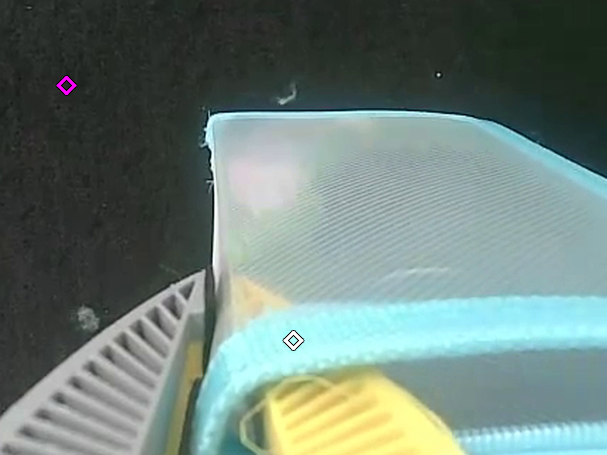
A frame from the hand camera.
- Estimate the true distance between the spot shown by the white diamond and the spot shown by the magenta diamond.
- Straight line: 20.3 cm.
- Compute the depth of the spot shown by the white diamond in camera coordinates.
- Close to 10.1 cm.
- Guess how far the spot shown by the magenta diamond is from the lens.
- Its depth is about 26.2 cm.
